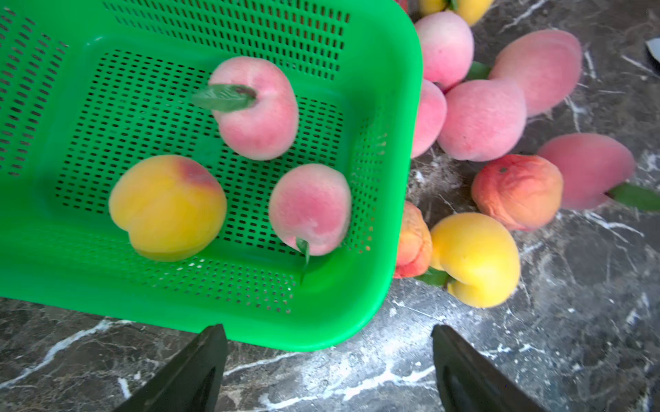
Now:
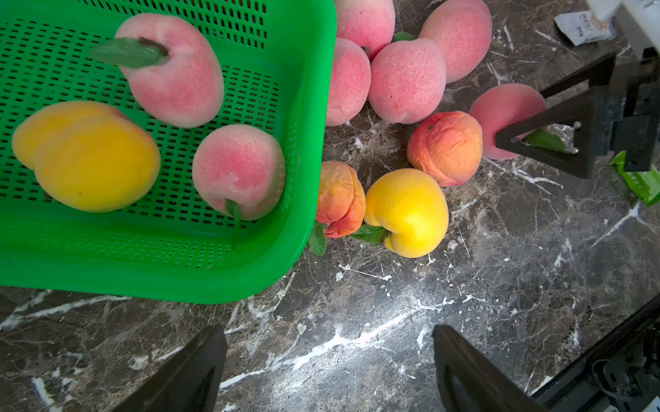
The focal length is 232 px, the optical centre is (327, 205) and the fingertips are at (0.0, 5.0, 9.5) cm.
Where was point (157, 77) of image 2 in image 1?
[246, 120]
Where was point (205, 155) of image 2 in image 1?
[286, 198]
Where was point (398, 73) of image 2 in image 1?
[475, 116]
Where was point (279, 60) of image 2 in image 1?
[347, 92]
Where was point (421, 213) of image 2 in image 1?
[495, 268]
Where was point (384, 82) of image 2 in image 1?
[457, 123]
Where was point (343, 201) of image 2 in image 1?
[413, 248]
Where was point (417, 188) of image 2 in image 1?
[491, 240]
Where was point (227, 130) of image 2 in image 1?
[306, 172]
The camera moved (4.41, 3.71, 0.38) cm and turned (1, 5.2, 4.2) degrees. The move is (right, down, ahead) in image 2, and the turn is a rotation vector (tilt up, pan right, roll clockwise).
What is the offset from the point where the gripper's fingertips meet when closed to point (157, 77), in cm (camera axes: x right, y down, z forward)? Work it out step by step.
Match in image 1: (246, 120)
Lens distortion: small
Without the rotation = (246, 120) rotated by (-1, -5.2, -4.2) degrees = (216, 129)
Shift in x = 216 - 157 = 59 px
Pixels from centre = 216 - 327 = -111 px
Depth = (focal length * move right - pixels from centre * move ahead) / shift = (232 * 4.41 - (-111) * 0.38) / 59 = (1023.12 - (-42.18)) / 59 = 1065.3 / 59 = 18.1 cm
Right of the camera ~ -13.3 cm
Down from the camera ~ -9.5 cm
Offset = (right, down, depth) - fingertips = (-13.3, -9.5, 18.1) - (0.0, 5.0, 9.5) = (-13.3, -14.5, 8.6) cm
Would closing now pinch that exact spot? no
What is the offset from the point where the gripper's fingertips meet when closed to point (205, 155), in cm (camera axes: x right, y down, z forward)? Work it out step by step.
Match in image 1: (286, 198)
Lens distortion: small
Without the rotation = (286, 198) rotated by (-1, -5.2, -4.2) degrees = (264, 206)
Shift in x = 264 - 205 = 59 px
Pixels from centre = 264 - 327 = -63 px
Depth = (focal length * move right - pixels from centre * move ahead) / shift = (232 * 4.41 - (-63) * 0.38) / 59 = (1023.12 - (-23.94)) / 59 = 1047.06 / 59 = 17.7 cm
Right of the camera ~ -9.4 cm
Down from the camera ~ -3.6 cm
Offset = (right, down, depth) - fingertips = (-9.4, -3.6, 17.7) - (0.0, 5.0, 9.5) = (-9.4, -8.6, 8.2) cm
Would closing now pinch that exact spot? no
